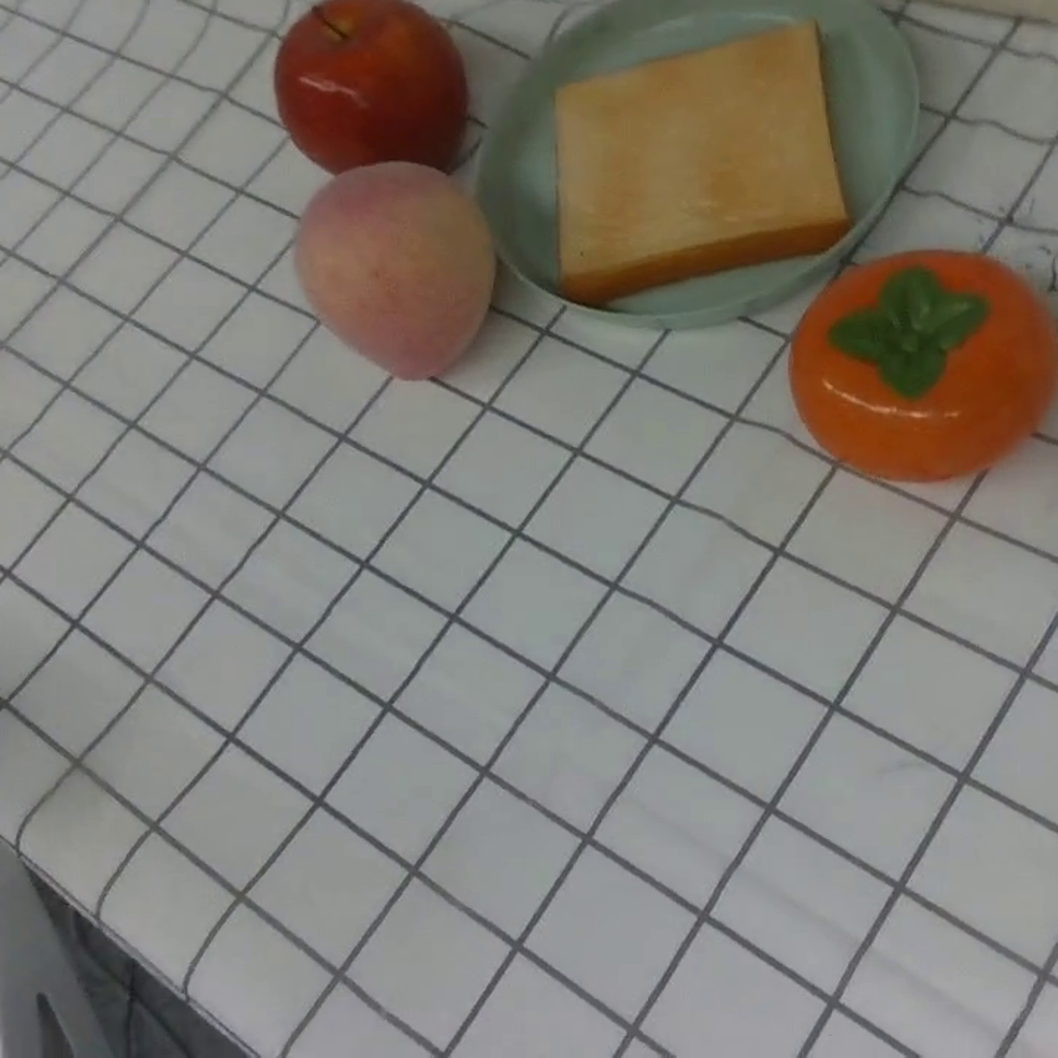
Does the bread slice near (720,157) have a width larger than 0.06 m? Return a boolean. True
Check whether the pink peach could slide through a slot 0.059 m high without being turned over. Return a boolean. False
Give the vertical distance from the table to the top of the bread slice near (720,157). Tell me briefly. Its top is 0.037 m up.
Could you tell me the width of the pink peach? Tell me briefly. It's about 0.080 m across.
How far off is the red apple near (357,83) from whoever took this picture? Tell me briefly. 0.555 m.
